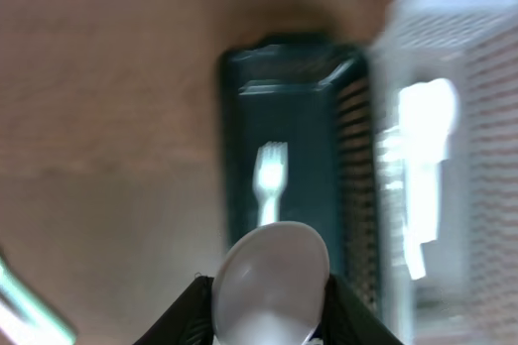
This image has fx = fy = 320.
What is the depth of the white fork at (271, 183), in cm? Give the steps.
Real span ≈ 3.4 cm
Edges: (253, 183), (286, 183)
Span in the image = 286 − 253 = 33 px
Distance from the camera = focal length × real span / span in the image = 320 × 3.4 / 33 = 33.0 cm
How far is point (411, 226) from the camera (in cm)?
34.5
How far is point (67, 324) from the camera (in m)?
0.34
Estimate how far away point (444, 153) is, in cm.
34.5
